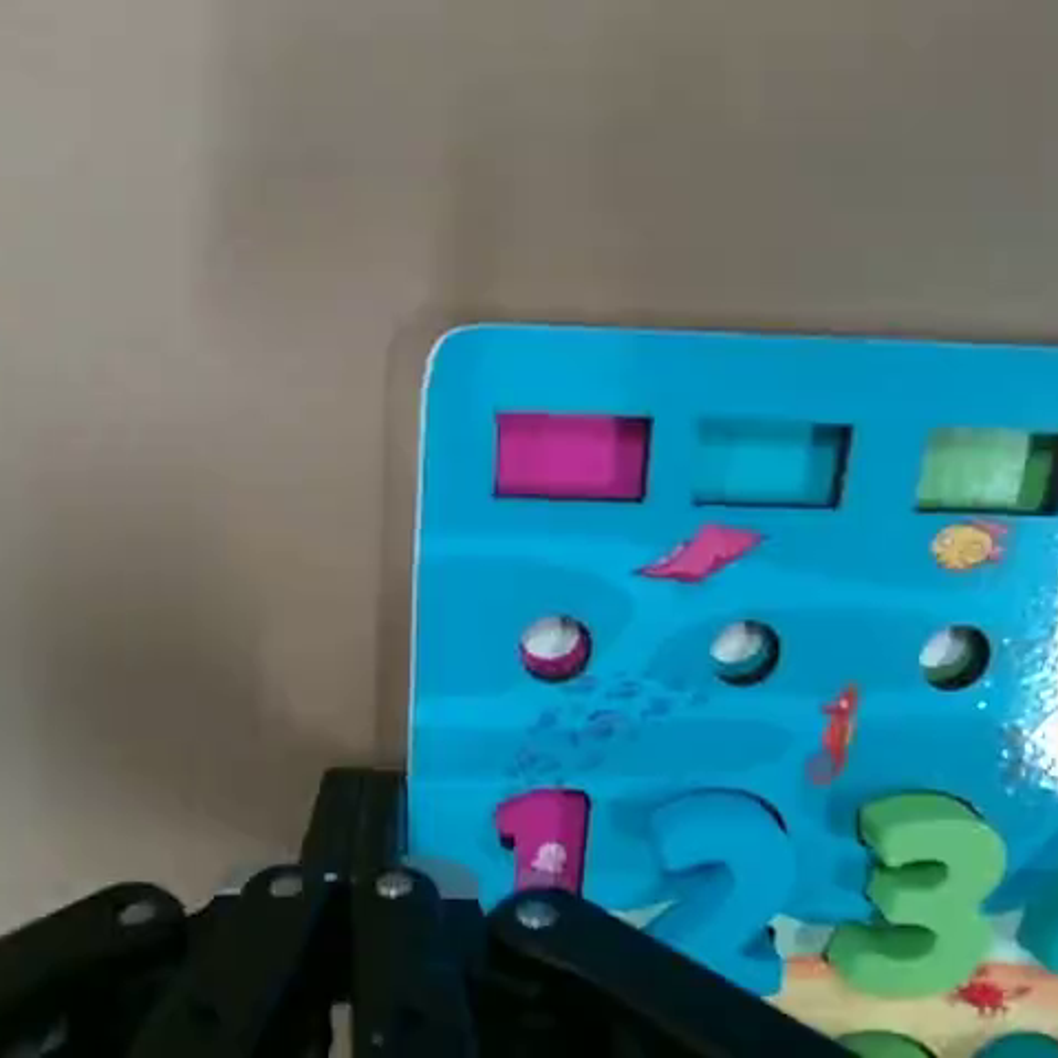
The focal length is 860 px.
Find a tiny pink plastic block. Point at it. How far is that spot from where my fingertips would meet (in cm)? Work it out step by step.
Where the fingertips would meet: pixel (366, 818), depth ~ 15.6 cm
Tiny pink plastic block: pixel (552, 457), depth ~ 13.5 cm
Forward = object depth - fingertip depth = 13.5 - 15.6 = -2.1 cm
Right of the fingertips ~ 3.0 cm
Down from the fingertips ~ -6.4 cm
Distance = sqrt(forward**2 + right**2 + down**2) = sqrt((-2.1)**2 + 3.0**2 + (-6.4)**2) = 7.4 cm
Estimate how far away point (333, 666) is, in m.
0.152
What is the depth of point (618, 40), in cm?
12.9
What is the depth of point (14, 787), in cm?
15.6
